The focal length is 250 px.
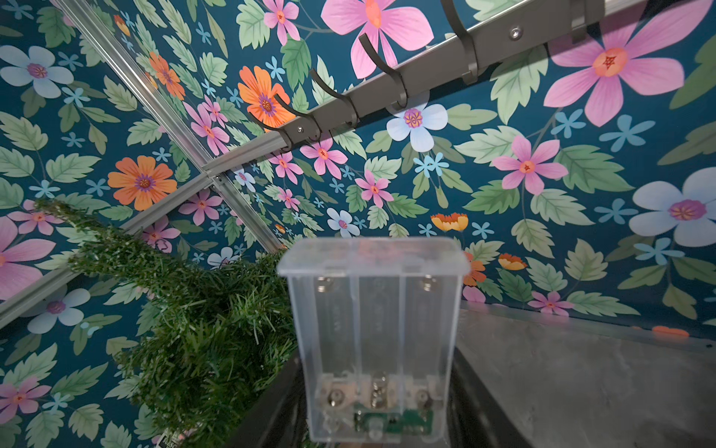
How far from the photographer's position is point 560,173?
0.29 m

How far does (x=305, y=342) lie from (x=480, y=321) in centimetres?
45.4

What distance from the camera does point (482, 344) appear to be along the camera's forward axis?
419mm

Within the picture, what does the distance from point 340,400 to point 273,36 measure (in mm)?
408

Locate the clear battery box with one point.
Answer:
(372, 341)

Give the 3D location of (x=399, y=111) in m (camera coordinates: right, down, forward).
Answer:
(0.040, -0.132, 0.335)

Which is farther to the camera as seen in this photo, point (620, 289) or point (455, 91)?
point (620, 289)

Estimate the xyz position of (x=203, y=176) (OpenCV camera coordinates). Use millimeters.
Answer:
(-443, -104, 667)

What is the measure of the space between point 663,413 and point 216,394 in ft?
1.54

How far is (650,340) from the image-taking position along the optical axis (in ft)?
1.08

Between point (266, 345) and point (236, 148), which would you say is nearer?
point (266, 345)

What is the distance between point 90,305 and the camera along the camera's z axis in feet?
1.72

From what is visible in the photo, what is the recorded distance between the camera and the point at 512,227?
0.36m

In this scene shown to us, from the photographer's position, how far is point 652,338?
1.077ft

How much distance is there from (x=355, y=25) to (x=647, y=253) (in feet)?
1.36

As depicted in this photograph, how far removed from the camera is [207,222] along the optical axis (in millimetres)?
696

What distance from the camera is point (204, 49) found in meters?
0.42

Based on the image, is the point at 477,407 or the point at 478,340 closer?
the point at 477,407
